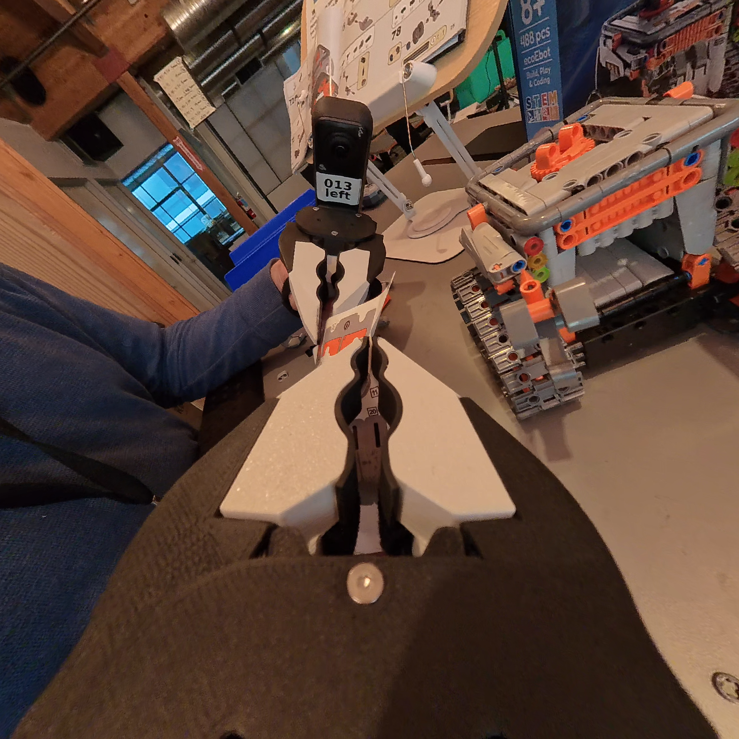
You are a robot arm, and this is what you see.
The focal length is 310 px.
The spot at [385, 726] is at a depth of 0.037 metres.
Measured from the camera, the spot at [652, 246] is 0.176 metres away.
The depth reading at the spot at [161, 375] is 0.414 metres.
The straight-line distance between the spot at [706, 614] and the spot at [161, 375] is 0.510 metres.
